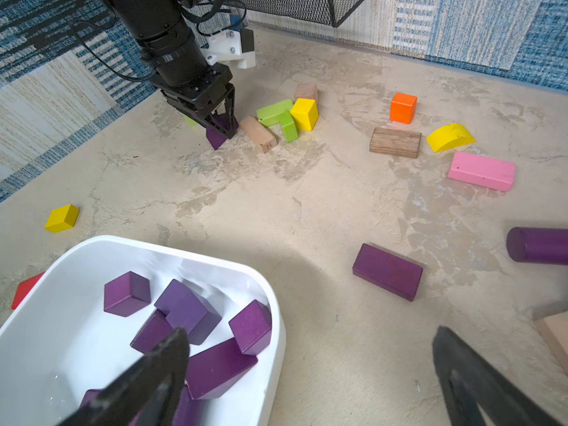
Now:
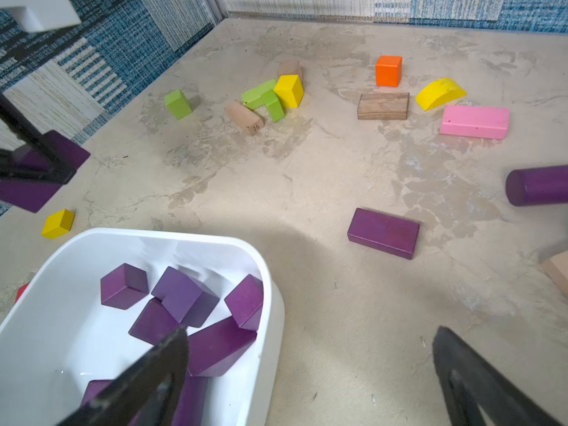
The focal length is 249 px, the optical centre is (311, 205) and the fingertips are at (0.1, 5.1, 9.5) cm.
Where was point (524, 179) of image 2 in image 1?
[525, 237]
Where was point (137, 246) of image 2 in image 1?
[144, 256]
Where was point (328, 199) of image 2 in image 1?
[335, 228]
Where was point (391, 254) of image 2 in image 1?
[393, 293]
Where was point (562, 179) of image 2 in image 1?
[561, 244]
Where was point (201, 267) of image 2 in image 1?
[205, 283]
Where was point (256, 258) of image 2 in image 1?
[264, 287]
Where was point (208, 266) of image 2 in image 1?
[213, 283]
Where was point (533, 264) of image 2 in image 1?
[527, 320]
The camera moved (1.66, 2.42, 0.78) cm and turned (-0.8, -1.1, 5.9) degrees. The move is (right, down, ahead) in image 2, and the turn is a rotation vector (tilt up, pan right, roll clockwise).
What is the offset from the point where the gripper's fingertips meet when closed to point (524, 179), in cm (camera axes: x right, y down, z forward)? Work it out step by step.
In image 1: (525, 237)
Lens distortion: small, but non-square pixels can throw off triangulation
Depth by eye ≈ 20.3 cm
Right of the camera ≈ 17.5 cm
Down from the camera ≈ -1.9 cm
From the fingertips = (right, down, depth) - fingertips = (17.5, -1.9, 20.3) - (0.1, 5.1, 9.5) = (17.4, -7.0, 10.8) cm
If I closed now, would that point be between the fingertips? no
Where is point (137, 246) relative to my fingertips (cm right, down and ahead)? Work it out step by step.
In image 1: (144, 256)
Lens distortion: small
With the camera's turn undone = (144, 256) rotated by (0.8, 1.1, -5.9) degrees = (157, 268)
Disparity in y = 268 - 246 = 22 px
Pixels from centre = 268 - 205 = 63 px
Depth = (focal length · move down - pixels from centre · move ahead) / disparity = (249 · 2.42 - 63 · 0.78) / 22 = (602.58 - 49.14) / 22 = 553.44 / 22 = 25.2 cm
Right of the camera ≈ -17.6 cm
Down from the camera ≈ 3.9 cm
From the fingertips = (right, down, depth) - fingertips = (-17.6, 3.9, 25.2) - (0.1, 5.1, 9.5) = (-17.7, -1.2, 15.7) cm
If I closed now, would that point be between the fingertips? no
